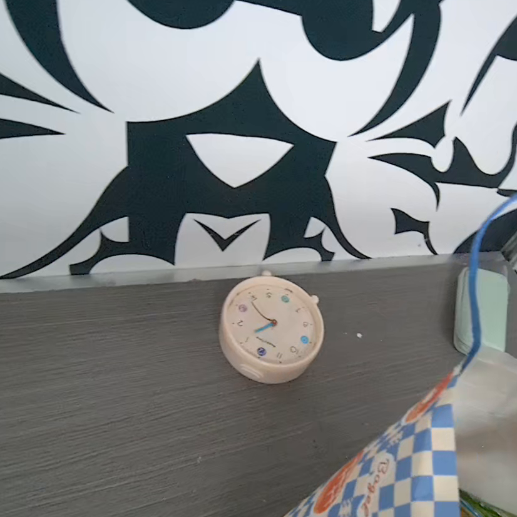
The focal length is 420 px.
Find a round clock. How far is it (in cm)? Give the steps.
Pixel: (271, 322)
Endpoints: (223, 308), (317, 351)
Size in the image = sqrt((317 - 223)^2 + (351 - 308)^2) = 103 px
Physical size ≈ 12.2 cm
Distance from the camera = focal length * physical size / size in the image = 420 * 12.2 / 103 = 49.7 cm
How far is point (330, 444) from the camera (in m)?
0.481
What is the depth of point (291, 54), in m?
0.402
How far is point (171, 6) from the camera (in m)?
0.338
